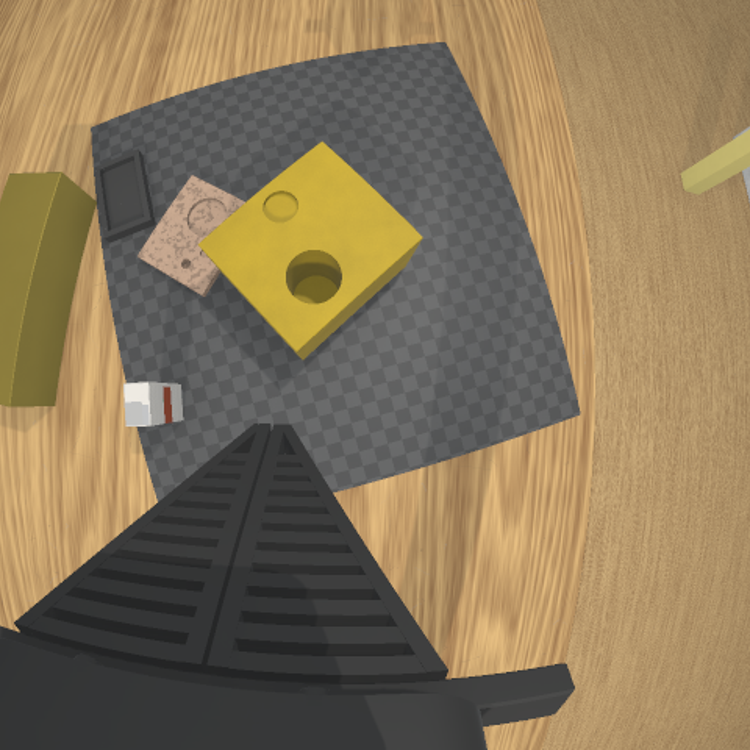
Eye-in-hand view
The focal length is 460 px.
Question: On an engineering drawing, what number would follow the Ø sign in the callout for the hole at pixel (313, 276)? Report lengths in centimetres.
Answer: 3.9 centimetres

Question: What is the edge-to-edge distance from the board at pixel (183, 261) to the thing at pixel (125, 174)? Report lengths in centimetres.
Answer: 0.6 centimetres

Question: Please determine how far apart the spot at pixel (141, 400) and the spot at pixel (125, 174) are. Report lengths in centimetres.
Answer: 23.6 centimetres

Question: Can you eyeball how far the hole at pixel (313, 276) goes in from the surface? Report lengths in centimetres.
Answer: 7.2 centimetres

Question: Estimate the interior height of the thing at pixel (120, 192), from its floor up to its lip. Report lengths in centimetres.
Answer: 0.8 centimetres

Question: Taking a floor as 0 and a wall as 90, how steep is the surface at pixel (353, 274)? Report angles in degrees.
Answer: 0 degrees

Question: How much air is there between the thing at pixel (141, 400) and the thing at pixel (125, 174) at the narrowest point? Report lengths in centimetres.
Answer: 14.5 centimetres

